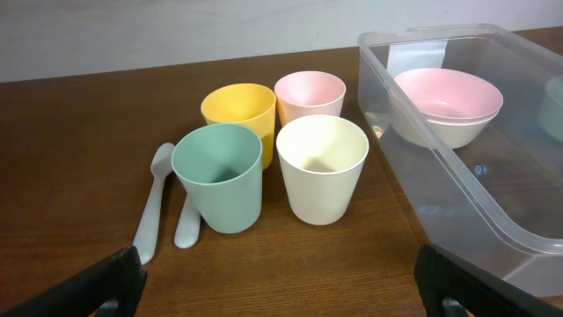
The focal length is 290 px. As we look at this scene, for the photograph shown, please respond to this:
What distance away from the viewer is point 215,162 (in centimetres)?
28.5

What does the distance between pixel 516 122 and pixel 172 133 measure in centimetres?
44.4

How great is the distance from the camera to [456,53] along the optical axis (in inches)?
15.40

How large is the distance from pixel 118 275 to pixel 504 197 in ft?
1.119

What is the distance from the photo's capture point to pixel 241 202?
0.238 metres

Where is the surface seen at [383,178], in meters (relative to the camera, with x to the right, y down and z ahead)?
(0.112, 0.021, 0.317)

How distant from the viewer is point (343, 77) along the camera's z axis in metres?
0.497

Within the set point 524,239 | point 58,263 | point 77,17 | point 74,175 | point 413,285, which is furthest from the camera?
point 77,17

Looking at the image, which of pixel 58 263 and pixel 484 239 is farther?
pixel 58 263

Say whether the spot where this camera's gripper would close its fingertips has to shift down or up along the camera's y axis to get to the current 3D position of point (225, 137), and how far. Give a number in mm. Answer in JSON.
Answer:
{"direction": "up", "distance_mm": 54}

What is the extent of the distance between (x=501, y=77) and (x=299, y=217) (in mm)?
317

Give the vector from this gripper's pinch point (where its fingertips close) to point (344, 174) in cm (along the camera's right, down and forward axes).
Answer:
(4.7, -2.2, 11.8)

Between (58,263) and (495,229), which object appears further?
(58,263)

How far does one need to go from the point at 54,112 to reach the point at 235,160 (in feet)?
1.267

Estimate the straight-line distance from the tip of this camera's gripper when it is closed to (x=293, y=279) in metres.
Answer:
0.158

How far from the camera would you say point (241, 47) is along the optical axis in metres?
0.576

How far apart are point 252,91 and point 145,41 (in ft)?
1.179

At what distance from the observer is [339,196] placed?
0.237 m

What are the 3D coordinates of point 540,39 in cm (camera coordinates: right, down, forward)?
(51.6, -24.0, 56.6)

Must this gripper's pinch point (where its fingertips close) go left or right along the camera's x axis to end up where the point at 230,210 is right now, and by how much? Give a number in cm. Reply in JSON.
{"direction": "left", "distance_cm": 4.3}

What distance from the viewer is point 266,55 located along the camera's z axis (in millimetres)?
586

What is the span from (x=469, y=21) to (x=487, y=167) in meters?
0.434

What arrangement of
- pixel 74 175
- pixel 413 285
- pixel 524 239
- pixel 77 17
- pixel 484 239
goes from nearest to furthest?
pixel 524 239
pixel 484 239
pixel 413 285
pixel 74 175
pixel 77 17

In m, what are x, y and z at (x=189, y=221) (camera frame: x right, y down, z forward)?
(-0.091, 0.061, 0.279)

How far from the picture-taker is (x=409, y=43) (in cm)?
37.7

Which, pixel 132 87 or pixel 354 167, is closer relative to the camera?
pixel 354 167

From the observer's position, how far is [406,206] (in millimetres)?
287
